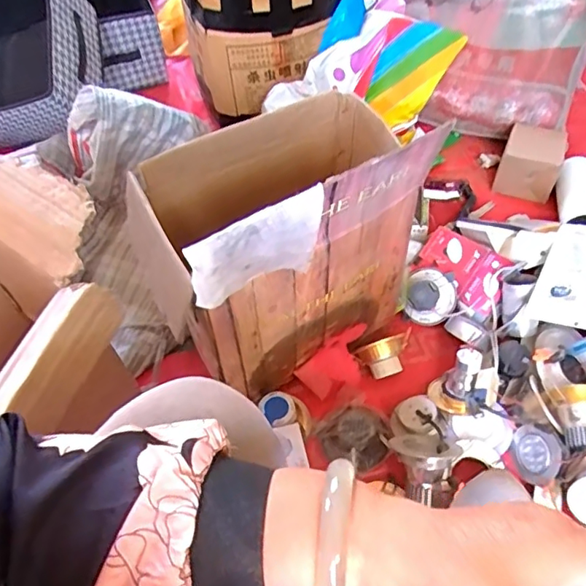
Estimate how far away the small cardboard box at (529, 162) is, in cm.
112.4
